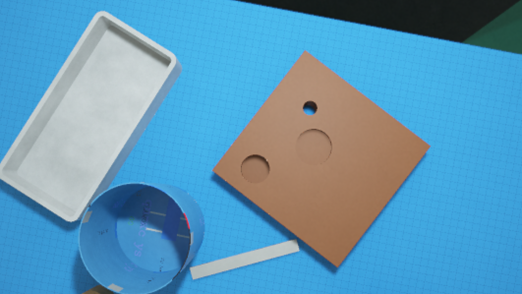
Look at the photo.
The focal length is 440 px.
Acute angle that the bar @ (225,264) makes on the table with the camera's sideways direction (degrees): 15°
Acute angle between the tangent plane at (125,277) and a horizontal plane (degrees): 89°
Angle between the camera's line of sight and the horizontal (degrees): 85°
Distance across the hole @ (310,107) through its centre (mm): 16 millimetres
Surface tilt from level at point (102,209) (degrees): 89°
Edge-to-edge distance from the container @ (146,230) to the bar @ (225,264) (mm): 6 millimetres
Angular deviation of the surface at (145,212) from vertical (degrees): 90°
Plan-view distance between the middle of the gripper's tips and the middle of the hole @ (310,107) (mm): 151 millimetres
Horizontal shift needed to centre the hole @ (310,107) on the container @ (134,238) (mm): 223 millimetres
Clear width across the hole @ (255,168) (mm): 33 millimetres
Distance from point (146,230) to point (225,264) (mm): 101 millimetres
